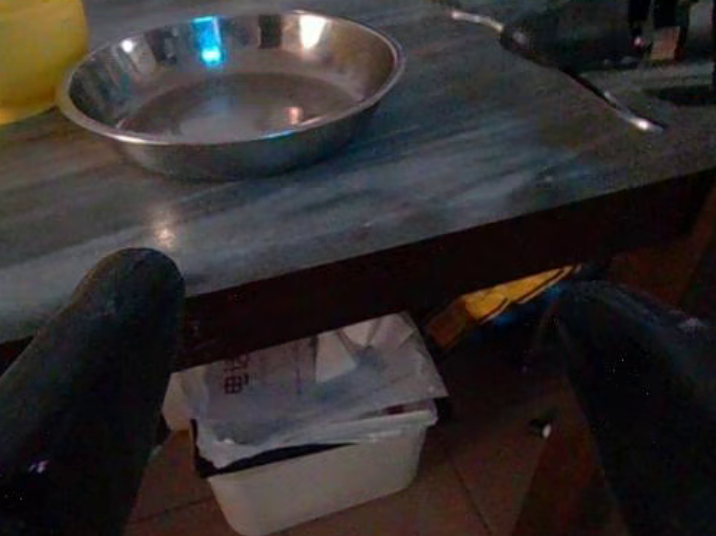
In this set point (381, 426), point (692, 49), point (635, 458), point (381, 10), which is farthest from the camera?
point (381, 426)

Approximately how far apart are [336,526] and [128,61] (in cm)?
73.8

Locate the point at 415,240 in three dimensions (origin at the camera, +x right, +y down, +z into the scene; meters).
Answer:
(0.023, -0.011, 0.234)

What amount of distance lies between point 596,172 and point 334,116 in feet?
0.371

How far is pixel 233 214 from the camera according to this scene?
23.0 centimetres

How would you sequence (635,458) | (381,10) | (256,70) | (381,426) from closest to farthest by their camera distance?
(635,458)
(256,70)
(381,10)
(381,426)

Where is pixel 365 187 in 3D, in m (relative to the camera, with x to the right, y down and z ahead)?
(0.003, -0.034, 0.243)

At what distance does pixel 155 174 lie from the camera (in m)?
0.252

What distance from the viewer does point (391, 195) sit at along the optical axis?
0.780ft

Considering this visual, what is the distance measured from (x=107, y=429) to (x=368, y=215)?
0.547 feet

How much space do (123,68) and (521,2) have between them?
284 millimetres

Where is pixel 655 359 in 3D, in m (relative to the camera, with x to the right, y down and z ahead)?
(0.038, 0.012, 0.076)

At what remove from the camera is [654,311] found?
0.084 meters

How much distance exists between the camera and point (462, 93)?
30.5 centimetres

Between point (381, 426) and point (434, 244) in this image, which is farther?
point (381, 426)

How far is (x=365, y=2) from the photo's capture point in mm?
436

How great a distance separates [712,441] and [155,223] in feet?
0.663

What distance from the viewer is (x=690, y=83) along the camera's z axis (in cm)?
22.0

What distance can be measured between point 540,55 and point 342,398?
499mm

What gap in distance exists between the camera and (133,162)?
0.241 metres

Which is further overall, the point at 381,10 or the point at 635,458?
the point at 381,10

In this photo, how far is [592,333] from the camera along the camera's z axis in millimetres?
93

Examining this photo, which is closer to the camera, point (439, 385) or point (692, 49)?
point (692, 49)
